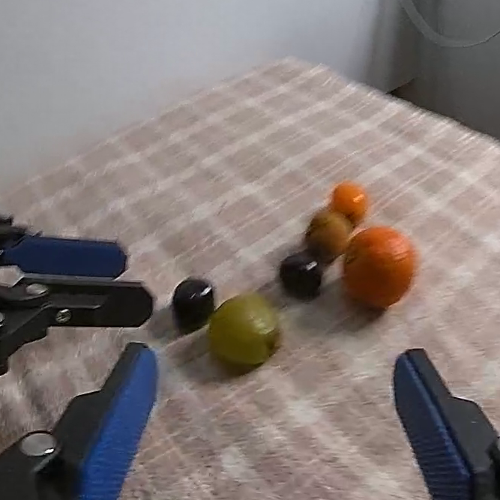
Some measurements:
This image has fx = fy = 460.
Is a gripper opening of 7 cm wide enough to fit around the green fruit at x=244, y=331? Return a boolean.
true

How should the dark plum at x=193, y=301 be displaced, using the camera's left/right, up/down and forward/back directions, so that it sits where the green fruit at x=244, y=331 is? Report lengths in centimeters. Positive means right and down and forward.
2.6, 1.1, -2.0

